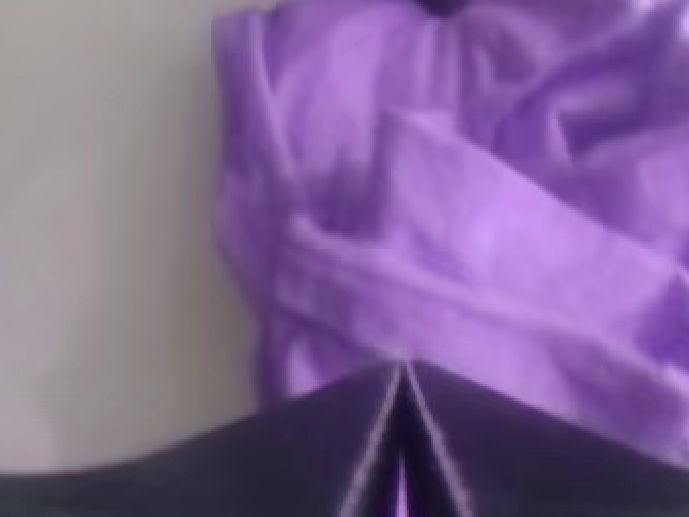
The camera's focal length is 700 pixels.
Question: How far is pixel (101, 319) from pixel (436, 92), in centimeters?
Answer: 19.6 centimeters

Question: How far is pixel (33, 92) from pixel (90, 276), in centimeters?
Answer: 14.3 centimeters

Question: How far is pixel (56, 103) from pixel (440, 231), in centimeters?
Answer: 28.9 centimeters

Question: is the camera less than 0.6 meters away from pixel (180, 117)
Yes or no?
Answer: Yes

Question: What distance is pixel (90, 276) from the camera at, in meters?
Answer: 0.342 meters

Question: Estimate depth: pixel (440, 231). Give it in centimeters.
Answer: 19.9 centimeters

